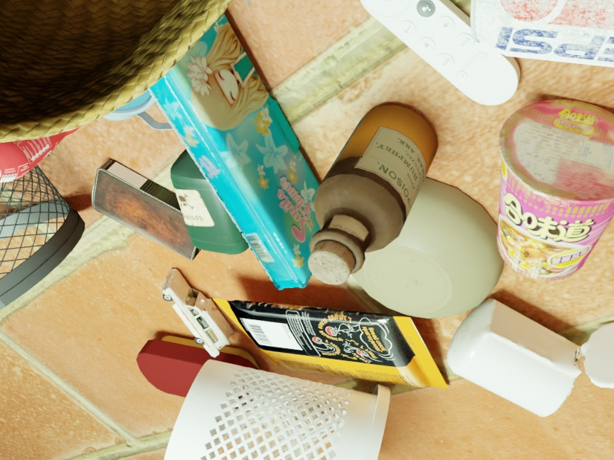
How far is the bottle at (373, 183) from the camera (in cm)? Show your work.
Edge pixels: (410, 107), (323, 282)
True size: about 14.4 cm
Size in the image = sqrt((410 - 323)^2 + (282 - 107)^2) = 195 px
Focal length: about 680 px
Distance = focal length * true size / size in the image = 680 * 14.4 / 195 = 50.2 cm
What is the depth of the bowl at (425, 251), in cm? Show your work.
Edge pixels: (477, 201), (392, 310)
True size: about 12.2 cm
Size in the image = sqrt((477 - 392)^2 + (310 - 201)^2) = 138 px
Distance = focal length * true size / size in the image = 680 * 12.2 / 138 = 60.1 cm
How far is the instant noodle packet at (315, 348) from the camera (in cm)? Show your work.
Edge pixels: (214, 299), (445, 386)
True size: about 26.4 cm
Size in the image = sqrt((445 - 214)^2 + (386 - 299)^2) = 247 px
Distance = focal length * true size / size in the image = 680 * 26.4 / 247 = 72.7 cm
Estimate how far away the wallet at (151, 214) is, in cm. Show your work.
Edge pixels: (92, 193), (198, 249)
True size: about 12.6 cm
Size in the image = sqrt((198 - 92)^2 + (249 - 193)^2) = 120 px
Distance = focal length * true size / size in the image = 680 * 12.6 / 120 = 71.4 cm
